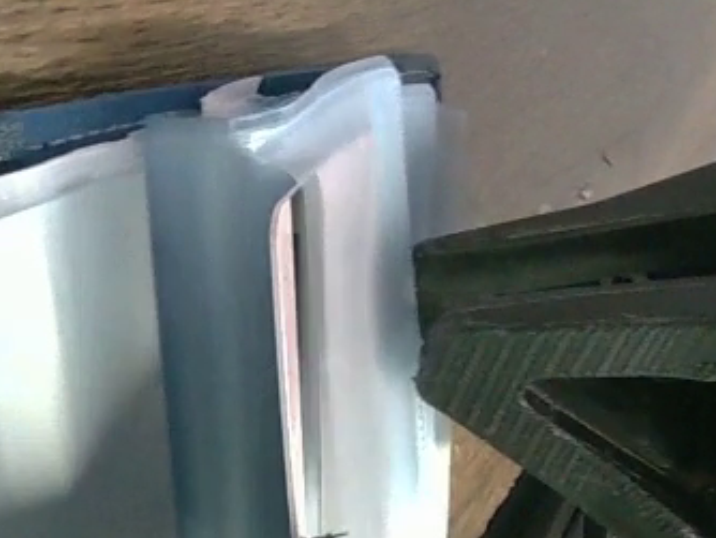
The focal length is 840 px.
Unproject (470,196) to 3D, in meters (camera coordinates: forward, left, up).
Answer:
(0.186, -0.024, 0.016)

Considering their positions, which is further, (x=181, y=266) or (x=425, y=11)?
(x=425, y=11)

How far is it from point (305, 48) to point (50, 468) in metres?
0.069

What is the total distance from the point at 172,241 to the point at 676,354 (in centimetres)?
6.9

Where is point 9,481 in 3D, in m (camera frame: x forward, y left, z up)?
(0.076, 0.033, -0.020)

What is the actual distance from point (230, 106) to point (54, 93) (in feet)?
0.079

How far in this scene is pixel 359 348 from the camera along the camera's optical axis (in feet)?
0.410

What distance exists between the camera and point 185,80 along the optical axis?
99 mm

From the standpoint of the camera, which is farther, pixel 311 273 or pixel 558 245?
pixel 558 245

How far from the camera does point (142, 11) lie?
0.091 meters

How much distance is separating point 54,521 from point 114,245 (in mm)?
29

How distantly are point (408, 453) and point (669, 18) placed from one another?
0.980 feet

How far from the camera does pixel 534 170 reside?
228 mm

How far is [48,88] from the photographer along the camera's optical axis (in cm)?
8.1

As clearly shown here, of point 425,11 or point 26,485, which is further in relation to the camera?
point 425,11

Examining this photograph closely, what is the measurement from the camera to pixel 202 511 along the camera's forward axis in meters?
0.101

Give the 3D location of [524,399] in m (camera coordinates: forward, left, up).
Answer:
(0.124, -0.024, -0.019)

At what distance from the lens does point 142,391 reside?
9.1 centimetres

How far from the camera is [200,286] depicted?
0.094 m

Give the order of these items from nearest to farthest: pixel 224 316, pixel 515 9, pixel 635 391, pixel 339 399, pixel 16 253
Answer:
1. pixel 16 253
2. pixel 224 316
3. pixel 339 399
4. pixel 635 391
5. pixel 515 9

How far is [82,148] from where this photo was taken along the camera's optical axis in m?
0.082

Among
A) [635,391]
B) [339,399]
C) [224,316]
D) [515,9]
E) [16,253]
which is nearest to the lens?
[16,253]

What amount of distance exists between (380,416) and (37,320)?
0.225 ft
